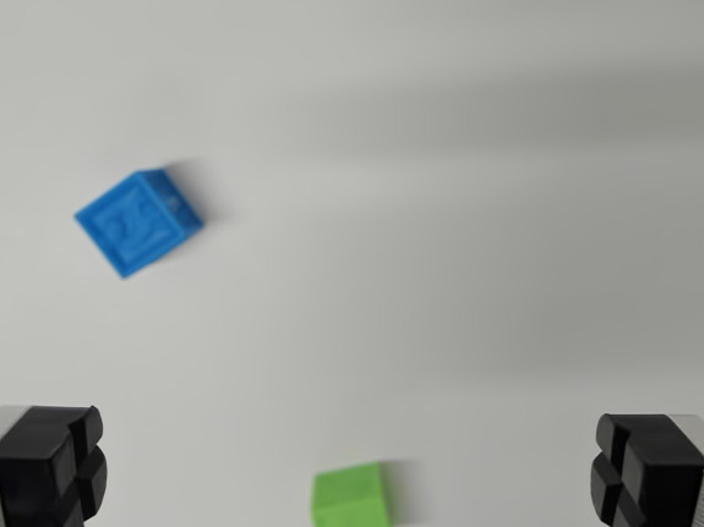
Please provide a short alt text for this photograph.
Two coloured blocks lie on a pale surface between a pair of black gripper fingers.

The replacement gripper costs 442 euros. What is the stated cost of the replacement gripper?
442 euros

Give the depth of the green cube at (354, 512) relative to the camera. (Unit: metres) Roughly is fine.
0.45m.

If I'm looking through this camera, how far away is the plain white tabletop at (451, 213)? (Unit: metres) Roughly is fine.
0.46m.

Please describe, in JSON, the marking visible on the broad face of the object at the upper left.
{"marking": "a raised, curving design inside a raised square border"}

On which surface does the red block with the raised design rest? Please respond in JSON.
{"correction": "The block with the raised design is blue, not red.", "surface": "plain, pale grey or off-white"}

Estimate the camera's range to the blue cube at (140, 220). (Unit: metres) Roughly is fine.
0.42m.

